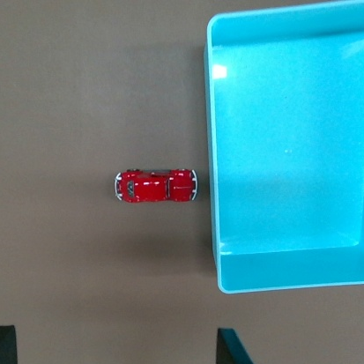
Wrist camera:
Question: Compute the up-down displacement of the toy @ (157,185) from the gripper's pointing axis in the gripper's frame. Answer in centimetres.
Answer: Up: 6.2 centimetres

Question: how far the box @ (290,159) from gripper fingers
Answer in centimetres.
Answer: ~41.1 centimetres

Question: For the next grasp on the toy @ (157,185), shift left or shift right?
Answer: Right

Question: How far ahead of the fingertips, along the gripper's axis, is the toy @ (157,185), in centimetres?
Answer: ~30.4 centimetres

